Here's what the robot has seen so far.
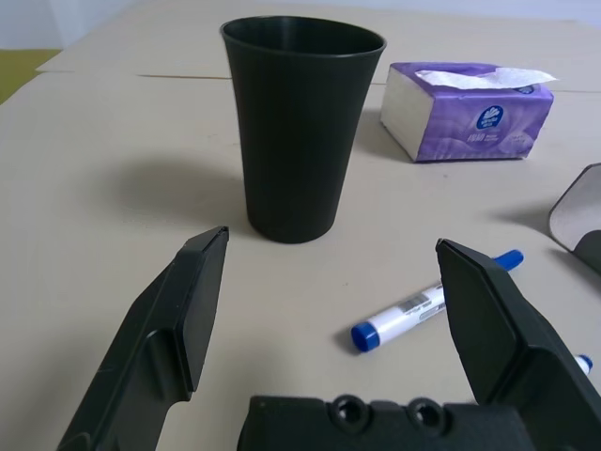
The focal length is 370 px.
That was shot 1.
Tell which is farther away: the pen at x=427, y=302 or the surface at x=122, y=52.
That's the surface at x=122, y=52.

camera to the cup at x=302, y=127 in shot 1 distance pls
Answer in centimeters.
18 cm.

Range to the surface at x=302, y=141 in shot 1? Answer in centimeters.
It's about 18 cm away.

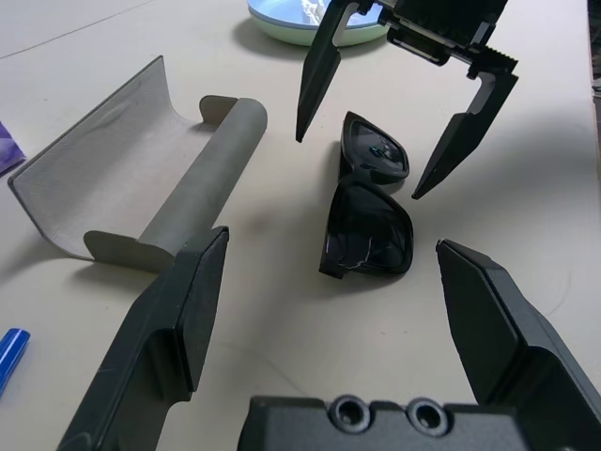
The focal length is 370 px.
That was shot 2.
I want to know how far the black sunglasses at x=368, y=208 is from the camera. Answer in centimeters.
Depth: 22 cm.

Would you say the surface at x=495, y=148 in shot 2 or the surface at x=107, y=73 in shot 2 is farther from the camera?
The farther one is the surface at x=107, y=73 in shot 2.

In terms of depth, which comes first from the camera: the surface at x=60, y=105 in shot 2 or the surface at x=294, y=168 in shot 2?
That would be the surface at x=294, y=168 in shot 2.

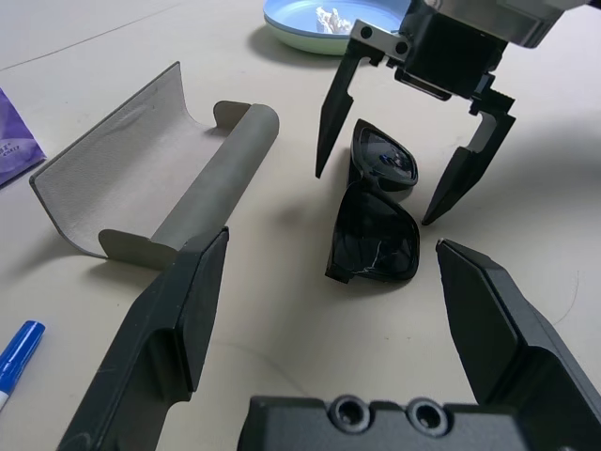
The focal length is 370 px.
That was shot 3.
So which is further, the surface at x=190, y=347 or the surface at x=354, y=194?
The surface at x=354, y=194, I'd say.

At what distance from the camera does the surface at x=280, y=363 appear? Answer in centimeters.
I'd estimate 17 cm.

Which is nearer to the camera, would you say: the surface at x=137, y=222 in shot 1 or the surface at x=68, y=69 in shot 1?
I'd say the surface at x=137, y=222 in shot 1.

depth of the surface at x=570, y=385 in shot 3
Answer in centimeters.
7 cm, roughly.

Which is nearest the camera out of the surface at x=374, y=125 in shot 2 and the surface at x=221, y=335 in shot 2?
The surface at x=221, y=335 in shot 2.

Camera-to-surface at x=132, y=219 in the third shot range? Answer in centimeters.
Roughly 24 cm from the viewpoint.

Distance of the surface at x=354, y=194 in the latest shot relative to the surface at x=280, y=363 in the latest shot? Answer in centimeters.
Best guess: 11 cm.

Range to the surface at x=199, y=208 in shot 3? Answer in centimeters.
Roughly 21 cm.

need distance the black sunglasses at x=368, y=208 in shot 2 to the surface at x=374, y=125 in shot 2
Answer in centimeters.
Approximately 12 cm.

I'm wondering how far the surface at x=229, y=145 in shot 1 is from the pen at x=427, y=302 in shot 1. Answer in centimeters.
Roughly 24 cm.

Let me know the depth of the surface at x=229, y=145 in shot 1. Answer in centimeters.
It's 35 cm away.

